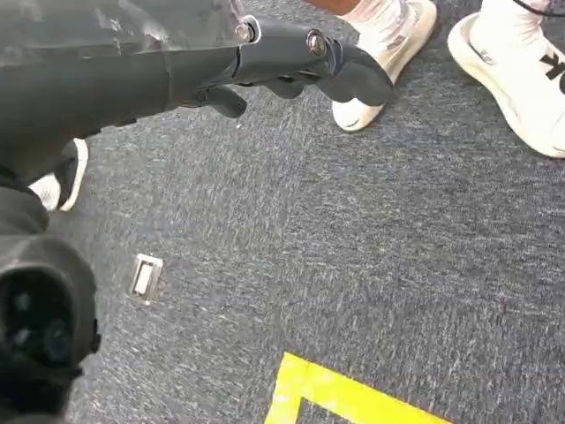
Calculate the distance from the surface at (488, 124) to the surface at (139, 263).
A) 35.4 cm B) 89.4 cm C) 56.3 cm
B
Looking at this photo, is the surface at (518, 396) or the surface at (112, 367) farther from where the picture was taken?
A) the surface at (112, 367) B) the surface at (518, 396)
A
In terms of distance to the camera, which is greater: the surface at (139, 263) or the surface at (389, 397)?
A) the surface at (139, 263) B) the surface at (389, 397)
A
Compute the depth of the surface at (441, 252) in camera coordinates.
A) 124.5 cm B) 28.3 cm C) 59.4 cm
C
